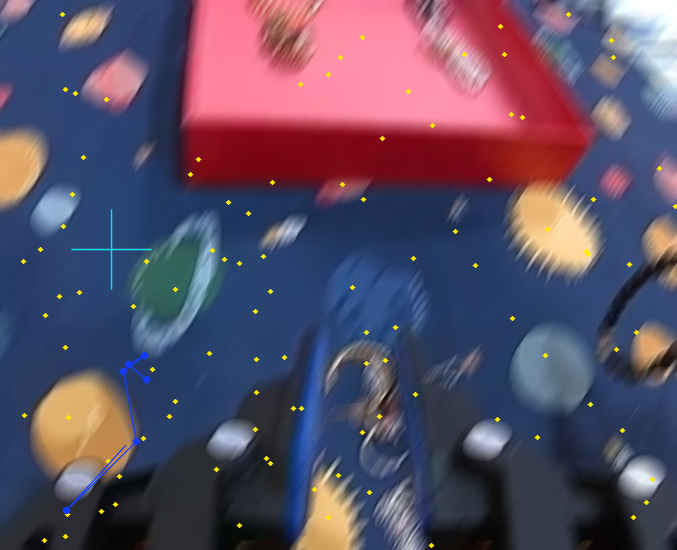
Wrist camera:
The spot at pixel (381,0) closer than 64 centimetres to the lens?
yes

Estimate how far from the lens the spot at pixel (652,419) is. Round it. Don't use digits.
twenty-five centimetres

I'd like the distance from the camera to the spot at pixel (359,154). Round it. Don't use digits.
twenty-six centimetres

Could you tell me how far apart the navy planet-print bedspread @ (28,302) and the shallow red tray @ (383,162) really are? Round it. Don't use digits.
twenty centimetres

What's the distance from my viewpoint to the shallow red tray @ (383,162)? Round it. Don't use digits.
twenty-seven centimetres

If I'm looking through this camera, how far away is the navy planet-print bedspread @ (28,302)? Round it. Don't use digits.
twenty-two centimetres

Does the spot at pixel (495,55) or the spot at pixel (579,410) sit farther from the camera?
the spot at pixel (495,55)

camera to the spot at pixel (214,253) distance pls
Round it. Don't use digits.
twenty-five centimetres

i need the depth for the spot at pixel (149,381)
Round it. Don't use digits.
twenty-one centimetres

